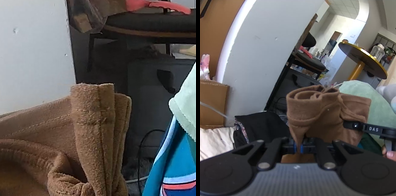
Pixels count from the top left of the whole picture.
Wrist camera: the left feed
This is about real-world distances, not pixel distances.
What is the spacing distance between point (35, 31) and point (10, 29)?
46mm

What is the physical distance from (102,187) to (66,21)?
37.8 cm

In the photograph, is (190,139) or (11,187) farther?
(190,139)

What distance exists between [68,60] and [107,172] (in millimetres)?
371

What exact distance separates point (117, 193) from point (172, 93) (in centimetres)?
57.6

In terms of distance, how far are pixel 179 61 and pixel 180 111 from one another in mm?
447

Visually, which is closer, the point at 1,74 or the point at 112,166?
the point at 112,166

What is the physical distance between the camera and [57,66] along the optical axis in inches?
17.75

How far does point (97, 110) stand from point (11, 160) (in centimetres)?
7.5

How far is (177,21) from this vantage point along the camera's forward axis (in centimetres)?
56.8

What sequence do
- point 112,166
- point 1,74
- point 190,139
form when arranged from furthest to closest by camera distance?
point 1,74 → point 190,139 → point 112,166

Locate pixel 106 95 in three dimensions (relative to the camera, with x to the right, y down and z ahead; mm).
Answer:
(4, -1, 102)

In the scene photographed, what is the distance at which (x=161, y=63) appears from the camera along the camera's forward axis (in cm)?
65.0

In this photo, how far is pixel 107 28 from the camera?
52.9cm

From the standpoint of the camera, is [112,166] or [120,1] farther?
[120,1]

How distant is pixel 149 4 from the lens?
615 mm

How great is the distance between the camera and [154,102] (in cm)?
65.7

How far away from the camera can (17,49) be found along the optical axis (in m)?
0.43

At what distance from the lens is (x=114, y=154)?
102mm

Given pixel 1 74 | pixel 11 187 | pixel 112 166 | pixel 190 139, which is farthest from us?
pixel 1 74

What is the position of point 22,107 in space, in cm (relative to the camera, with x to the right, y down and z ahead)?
(-14.9, 1.6, 46.9)

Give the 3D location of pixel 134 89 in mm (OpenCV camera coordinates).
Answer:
(100, -25, 666)

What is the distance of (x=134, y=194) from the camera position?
0.57 meters
